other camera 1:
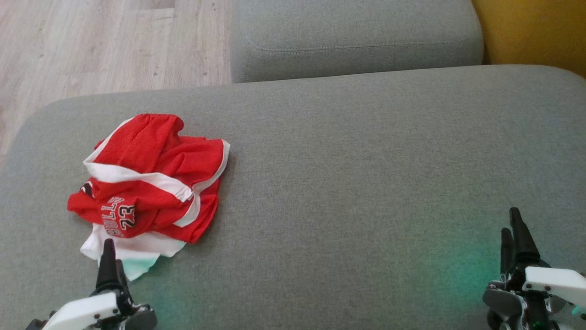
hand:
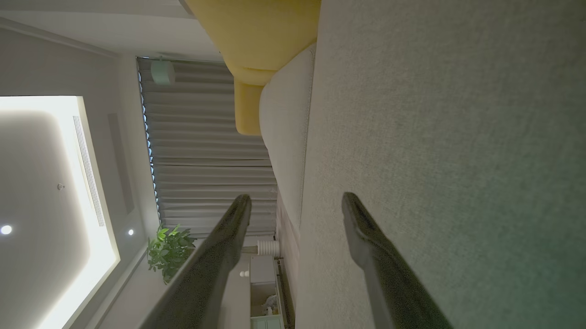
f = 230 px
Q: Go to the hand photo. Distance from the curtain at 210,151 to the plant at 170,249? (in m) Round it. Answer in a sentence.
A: That's roughly 1.6 m.
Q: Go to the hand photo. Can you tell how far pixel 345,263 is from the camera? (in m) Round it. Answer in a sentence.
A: That's 0.2 m.
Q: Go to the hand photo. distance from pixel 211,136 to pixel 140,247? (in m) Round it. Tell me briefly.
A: Around 2.3 m, point to point.
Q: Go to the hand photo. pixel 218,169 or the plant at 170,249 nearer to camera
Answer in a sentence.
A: The plant at 170,249 is in front.
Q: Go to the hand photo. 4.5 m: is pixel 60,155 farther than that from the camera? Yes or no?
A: No.
